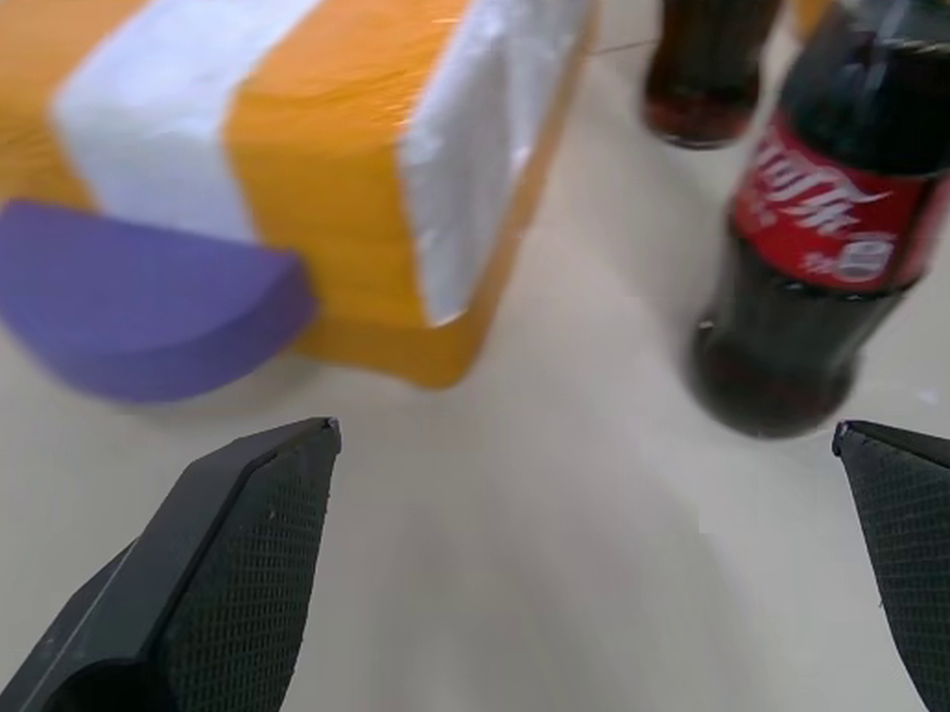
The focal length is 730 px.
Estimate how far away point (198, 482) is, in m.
0.07
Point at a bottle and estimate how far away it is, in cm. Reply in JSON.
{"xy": [851, 181], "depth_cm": 16.7}
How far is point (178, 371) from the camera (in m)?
0.22
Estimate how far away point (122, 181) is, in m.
0.22
